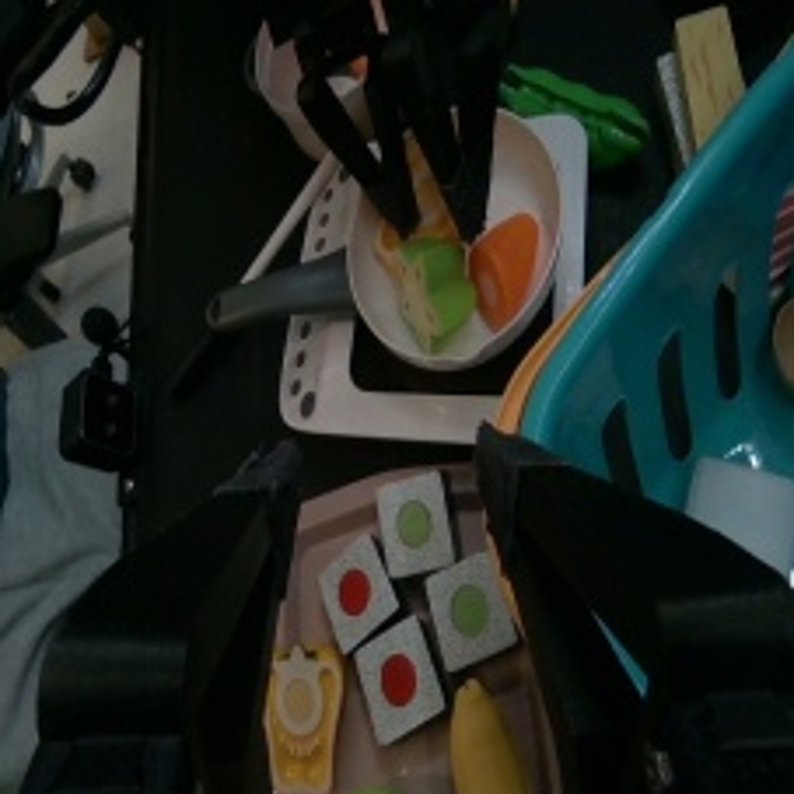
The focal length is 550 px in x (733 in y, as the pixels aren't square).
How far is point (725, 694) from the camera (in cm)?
7.1
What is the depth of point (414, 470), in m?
0.317
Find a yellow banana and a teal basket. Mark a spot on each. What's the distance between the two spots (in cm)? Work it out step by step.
Yellow banana: pixel (487, 760), depth ≈ 24.2 cm
Teal basket: pixel (669, 365), depth ≈ 23.1 cm
Difference in the image plane ≈ 15.0 cm
Depth difference = 24.2 - 23.1 = 1.1 cm
Distance = √(difference in the image plane² + depth difference²) = √(15.0² + 1.1²) = 15.0 cm
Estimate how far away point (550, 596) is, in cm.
11.7
